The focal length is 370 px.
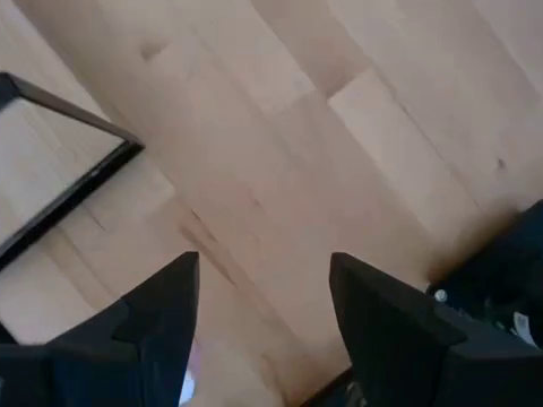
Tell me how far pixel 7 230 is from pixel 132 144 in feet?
0.352

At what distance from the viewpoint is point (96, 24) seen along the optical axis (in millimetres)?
278

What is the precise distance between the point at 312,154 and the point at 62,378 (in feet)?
0.927

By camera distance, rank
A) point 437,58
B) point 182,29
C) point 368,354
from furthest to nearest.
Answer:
point 437,58, point 182,29, point 368,354

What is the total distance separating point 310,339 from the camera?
32.0 centimetres

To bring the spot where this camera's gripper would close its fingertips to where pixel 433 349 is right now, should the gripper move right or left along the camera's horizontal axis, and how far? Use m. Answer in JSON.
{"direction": "right", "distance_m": 0.027}

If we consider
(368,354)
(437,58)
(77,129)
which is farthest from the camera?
(437,58)

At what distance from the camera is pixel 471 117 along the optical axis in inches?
12.39

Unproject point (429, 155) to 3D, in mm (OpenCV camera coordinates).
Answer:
(129, -40, 314)

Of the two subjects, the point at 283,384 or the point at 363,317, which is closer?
the point at 363,317

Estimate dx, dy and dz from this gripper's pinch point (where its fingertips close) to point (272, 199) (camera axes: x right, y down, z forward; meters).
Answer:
(-0.001, -0.021, 0.195)

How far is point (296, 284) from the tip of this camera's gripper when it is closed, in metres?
0.212

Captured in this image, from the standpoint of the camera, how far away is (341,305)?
101mm

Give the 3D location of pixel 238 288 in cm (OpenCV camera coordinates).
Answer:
(-2.9, 7.2, 31.0)

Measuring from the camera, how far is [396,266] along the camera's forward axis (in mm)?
321

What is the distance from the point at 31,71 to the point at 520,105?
1.241 ft

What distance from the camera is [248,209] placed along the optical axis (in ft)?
0.997

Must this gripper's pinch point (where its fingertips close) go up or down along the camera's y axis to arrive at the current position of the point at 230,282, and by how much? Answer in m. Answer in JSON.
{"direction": "down", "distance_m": 0.049}

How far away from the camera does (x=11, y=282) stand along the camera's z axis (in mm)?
290

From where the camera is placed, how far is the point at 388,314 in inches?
3.06

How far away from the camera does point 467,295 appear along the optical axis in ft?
1.003

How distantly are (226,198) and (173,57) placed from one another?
0.399 feet

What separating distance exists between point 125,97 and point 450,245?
298mm

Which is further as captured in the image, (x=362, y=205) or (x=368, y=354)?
(x=362, y=205)

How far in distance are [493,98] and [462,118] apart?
0.099 feet

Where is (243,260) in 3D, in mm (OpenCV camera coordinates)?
(-24, 48, 308)

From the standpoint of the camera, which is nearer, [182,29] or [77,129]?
[77,129]
